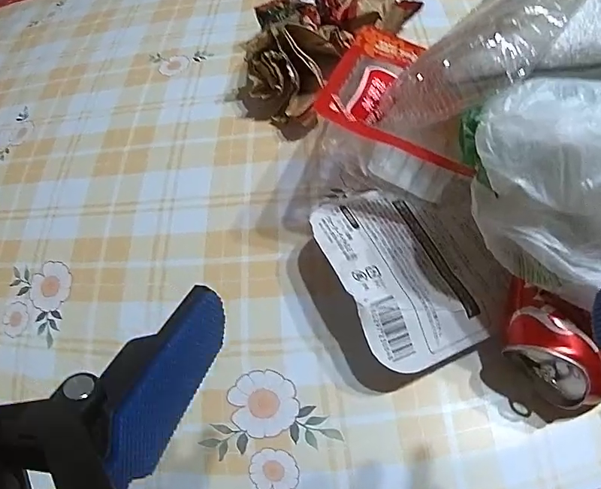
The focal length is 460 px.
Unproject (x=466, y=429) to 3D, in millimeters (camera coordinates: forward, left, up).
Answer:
(224, -82, -103)

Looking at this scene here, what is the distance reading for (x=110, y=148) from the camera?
0.36 m

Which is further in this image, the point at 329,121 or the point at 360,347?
the point at 360,347

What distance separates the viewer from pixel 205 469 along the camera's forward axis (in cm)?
23.2

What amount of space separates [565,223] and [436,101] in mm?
87

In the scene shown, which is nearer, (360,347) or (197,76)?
(360,347)

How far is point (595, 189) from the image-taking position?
0.15 m

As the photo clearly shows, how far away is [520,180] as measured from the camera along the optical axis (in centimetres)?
16.1

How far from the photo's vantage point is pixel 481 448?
0.22 metres

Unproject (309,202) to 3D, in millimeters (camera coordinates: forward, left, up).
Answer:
(310, -6, 28)

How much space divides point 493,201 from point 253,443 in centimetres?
17.6

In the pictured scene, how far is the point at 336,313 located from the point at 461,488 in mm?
122

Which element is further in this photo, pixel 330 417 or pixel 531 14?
pixel 330 417

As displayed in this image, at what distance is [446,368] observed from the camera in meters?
0.24

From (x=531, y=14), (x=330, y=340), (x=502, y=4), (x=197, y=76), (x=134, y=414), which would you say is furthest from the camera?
(x=197, y=76)

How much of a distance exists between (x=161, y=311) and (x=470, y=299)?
0.18 meters

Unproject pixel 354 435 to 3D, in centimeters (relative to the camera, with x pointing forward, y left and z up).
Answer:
(23.2, -2.4, -10.3)

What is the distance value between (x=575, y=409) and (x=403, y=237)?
14.2cm

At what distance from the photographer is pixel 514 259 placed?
0.622 feet

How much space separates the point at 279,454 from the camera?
23.2 centimetres

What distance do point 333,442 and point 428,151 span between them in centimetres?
16.0

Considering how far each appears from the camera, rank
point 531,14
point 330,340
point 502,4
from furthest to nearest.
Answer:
point 330,340, point 502,4, point 531,14

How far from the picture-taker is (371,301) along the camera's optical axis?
22.4cm
